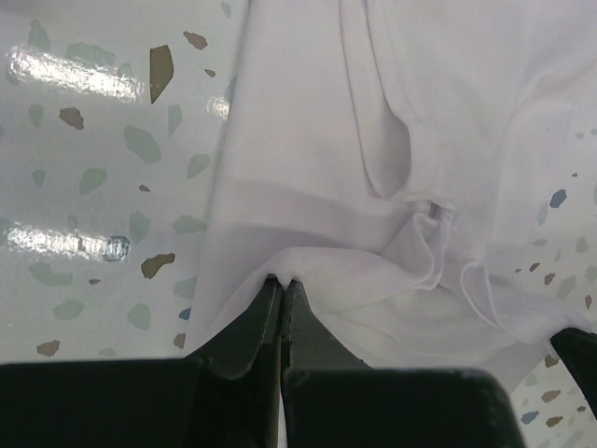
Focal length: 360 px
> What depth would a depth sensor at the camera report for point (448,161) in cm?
20.7 centimetres
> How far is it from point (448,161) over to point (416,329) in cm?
10.4 centimetres
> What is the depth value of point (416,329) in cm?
22.5 centimetres
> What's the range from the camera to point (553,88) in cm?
23.0 centimetres
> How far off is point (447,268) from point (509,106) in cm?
10.4 centimetres
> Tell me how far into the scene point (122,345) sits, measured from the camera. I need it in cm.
19.9 centimetres
